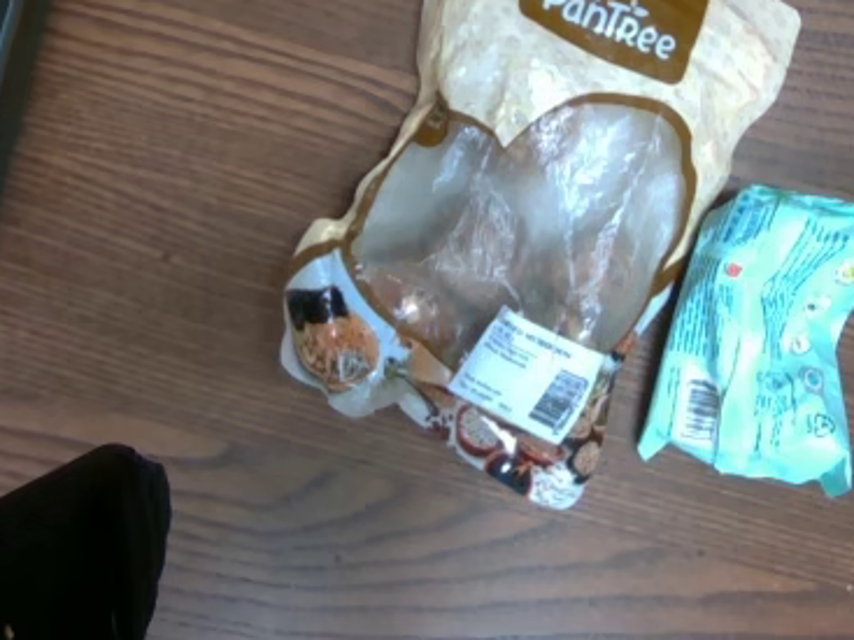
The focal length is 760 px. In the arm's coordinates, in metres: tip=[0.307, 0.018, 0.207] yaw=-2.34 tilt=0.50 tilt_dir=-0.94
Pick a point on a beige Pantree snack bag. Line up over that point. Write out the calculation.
Beige Pantree snack bag: at (475, 292)
Spot straight below the gripper: (466, 333)
Gap right in the picture ≈ 0.003 m
Gap up in the picture ≈ 0.014 m
Picture right, in the arm's axes = (cos(yaw), sin(yaw)) = (cos(-2.34), sin(-2.34)) = (-0.696, -0.718)
Picture up, in the arm's axes = (-sin(yaw), cos(yaw)) = (0.718, -0.696)
Move = gap right × picture right + gap up × picture up = 0.003 × (-0.696, -0.718) + 0.014 × (0.718, -0.696) = (0.008, -0.012) m
New position = tip + move = (0.307, 0.018) + (0.008, -0.012) = (0.315, 0.006) m
Length of the move = √(0.008² + (-0.012)²) = 0.014 m
Lined up already (within 0.02 m)? 0.014 < 0.02, so yes
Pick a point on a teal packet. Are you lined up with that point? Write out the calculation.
Teal packet: at (796, 252)
Spot straight below the gripper: (466, 333)
Gap right in the picture ≈ 0.124 m
Gap up in the picture ≈ 0.030 m
Picture right, in the arm's axes = (cos(yaw), sin(yaw)) = (cos(-2.34), sin(-2.34)) = (-0.696, -0.718)
Picture up, in the arm's axes = (-sin(yaw), cos(yaw)) = (0.718, -0.696)
Move = gap right × picture right + gap up × picture up = 0.124 × (-0.696, -0.718) + 0.030 × (0.718, -0.696) = (-0.065, -0.110) m
New position = tip + move = (0.307, 0.018) + (-0.065, -0.110) = (0.242, -0.092) m
Length of the move = √((-0.065)² + (-0.110)²) = 0.128 m
Lined up (within 0.02 m)? 0.128 ≥ 0.02, so no
